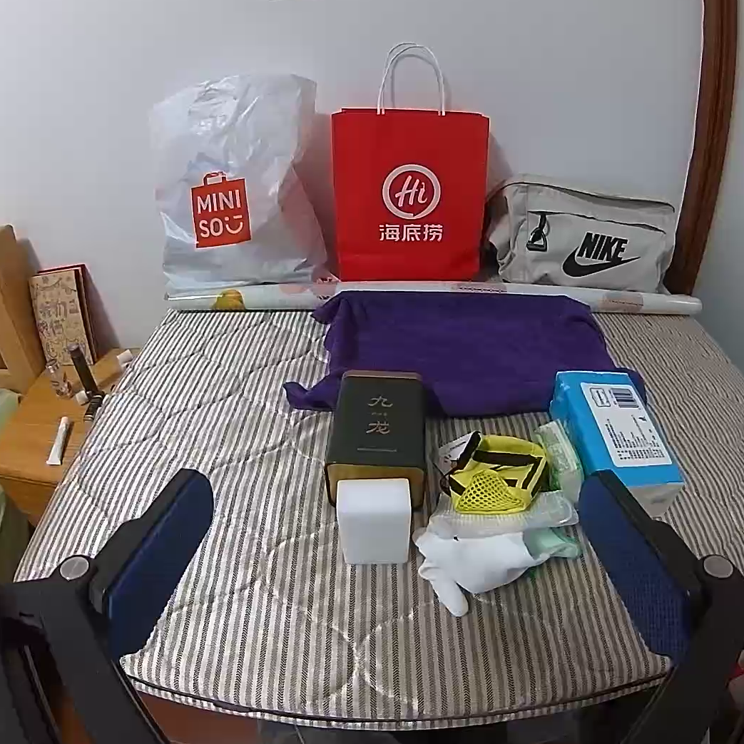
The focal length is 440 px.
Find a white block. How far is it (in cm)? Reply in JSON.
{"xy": [374, 520], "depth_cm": 27.9}
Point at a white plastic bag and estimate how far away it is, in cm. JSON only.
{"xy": [234, 187], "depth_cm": 54.1}
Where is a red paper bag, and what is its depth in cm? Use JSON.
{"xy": [409, 194], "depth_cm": 61.9}
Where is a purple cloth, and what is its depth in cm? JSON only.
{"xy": [462, 347], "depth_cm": 55.8}
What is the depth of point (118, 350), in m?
0.835
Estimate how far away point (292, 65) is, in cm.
58.8
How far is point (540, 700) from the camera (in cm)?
22.2
